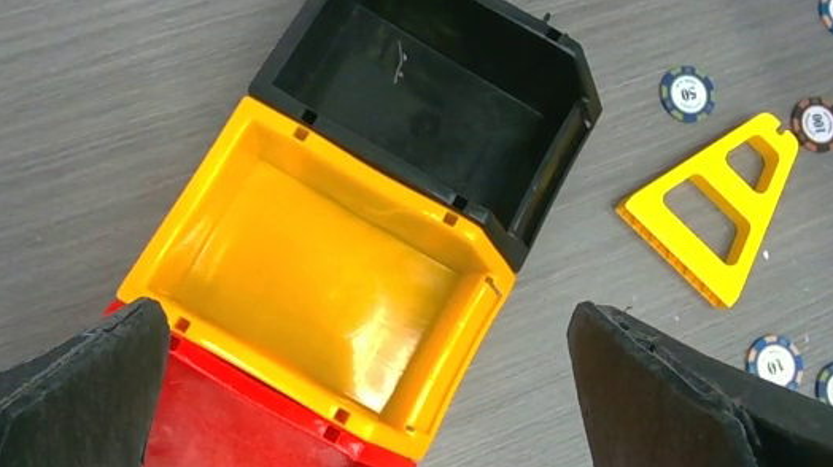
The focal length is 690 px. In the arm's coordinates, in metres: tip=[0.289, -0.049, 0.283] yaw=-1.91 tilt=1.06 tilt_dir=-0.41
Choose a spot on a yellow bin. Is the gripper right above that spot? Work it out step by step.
Yellow bin: at (318, 274)
Where the gripper would land: (325, 338)
Offset right in the picture ≈ -0.004 m
Offset up in the picture ≈ 0.039 m
Picture right, in the arm's axes = (cos(yaw), sin(yaw)) = (cos(-1.91), sin(-1.91)) = (-0.333, -0.943)
Picture up, in the arm's axes = (-sin(yaw), cos(yaw)) = (0.943, -0.333)
Move = offset right × picture right + offset up × picture up = -0.004 × (-0.333, -0.943) + 0.039 × (0.943, -0.333) = (0.038, -0.009) m
New position = tip + move = (0.289, -0.049) + (0.038, -0.009) = (0.327, -0.058) m
Distance to move = √(0.038² + (-0.009)²) = 0.039 m
Lined up (within 0.02 m)? 0.039 ≥ 0.02, so no
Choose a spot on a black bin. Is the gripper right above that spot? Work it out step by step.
Black bin: at (434, 80)
Where the gripper would land: (325, 338)
Offset right in the picture ≈ 0.068 m
Offset up in the picture ≈ 0.166 m
Picture right, in the arm's axes = (cos(yaw), sin(yaw)) = (cos(-1.91), sin(-1.91)) = (-0.333, -0.943)
Picture up, in the arm's axes = (-sin(yaw), cos(yaw)) = (0.943, -0.333)
Move = offset right × picture right + offset up × picture up = 0.068 × (-0.333, -0.943) + 0.166 × (0.943, -0.333) = (0.134, -0.119) m
New position = tip + move = (0.289, -0.049) + (0.134, -0.119) = (0.423, -0.168) m
Distance to move = √(0.134² + (-0.119)²) = 0.179 m
Lined up (within 0.02 m)? 0.179 ≥ 0.02, so no
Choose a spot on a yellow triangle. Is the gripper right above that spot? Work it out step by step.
Yellow triangle: at (744, 202)
Where the gripper would land: (325, 338)
Offset right in the picture ≈ 0.274 m
Offset up in the picture ≈ 0.090 m
Picture right, in the arm's axes = (cos(yaw), sin(yaw)) = (cos(-1.91), sin(-1.91)) = (-0.333, -0.943)
Picture up, in the arm's axes = (-sin(yaw), cos(yaw)) = (0.943, -0.333)
Move = offset right × picture right + offset up × picture up = 0.274 × (-0.333, -0.943) + 0.090 × (0.943, -0.333) = (-0.006, -0.288) m
New position = tip + move = (0.289, -0.049) + (-0.006, -0.288) = (0.283, -0.337) m
Distance to move = √((-0.006)² + (-0.288)²) = 0.288 m
Lined up (within 0.02 m)? 0.288 ≥ 0.02, so no
